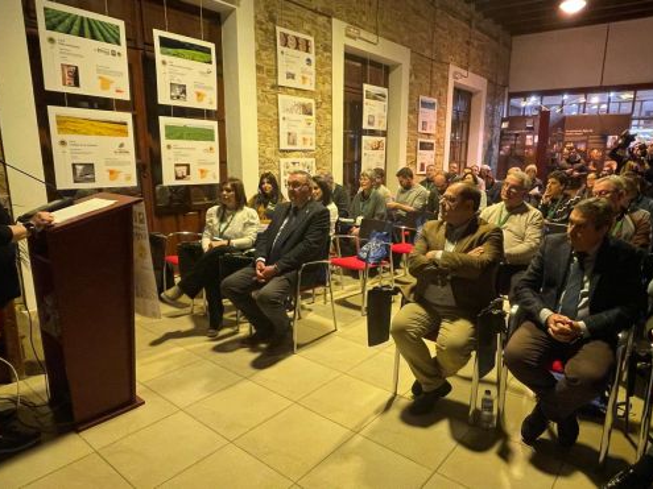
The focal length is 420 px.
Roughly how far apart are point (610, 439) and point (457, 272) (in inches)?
41.4

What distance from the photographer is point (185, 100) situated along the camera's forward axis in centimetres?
464

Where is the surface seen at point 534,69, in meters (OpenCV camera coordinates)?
(5.19, -4.36, 10.10)

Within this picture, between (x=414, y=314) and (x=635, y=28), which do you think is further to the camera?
(x=635, y=28)

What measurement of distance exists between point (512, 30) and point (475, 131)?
2.82 m

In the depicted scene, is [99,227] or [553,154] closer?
[99,227]

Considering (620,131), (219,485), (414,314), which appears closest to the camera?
(219,485)

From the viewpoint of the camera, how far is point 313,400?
2.50 m

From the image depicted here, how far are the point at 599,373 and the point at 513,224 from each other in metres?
1.46

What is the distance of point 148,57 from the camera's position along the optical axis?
14.7 feet

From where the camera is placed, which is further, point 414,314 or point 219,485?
point 414,314

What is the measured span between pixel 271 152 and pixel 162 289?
2194 millimetres

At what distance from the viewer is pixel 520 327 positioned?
2.13 meters

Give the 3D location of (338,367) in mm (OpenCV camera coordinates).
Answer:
(88, 851, 2911)

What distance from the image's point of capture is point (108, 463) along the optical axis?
79.2 inches

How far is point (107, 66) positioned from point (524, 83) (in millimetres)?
9722

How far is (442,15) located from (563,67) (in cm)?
391

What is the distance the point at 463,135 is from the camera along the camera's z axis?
9738 millimetres

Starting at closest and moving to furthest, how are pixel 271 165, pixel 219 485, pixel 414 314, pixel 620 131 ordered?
pixel 219 485
pixel 414 314
pixel 271 165
pixel 620 131

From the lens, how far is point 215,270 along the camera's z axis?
11.4 ft

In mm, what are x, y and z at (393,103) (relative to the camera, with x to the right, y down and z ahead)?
(1212, -2515, 7411)

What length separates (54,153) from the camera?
12.4 feet

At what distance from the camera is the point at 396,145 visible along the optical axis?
294 inches
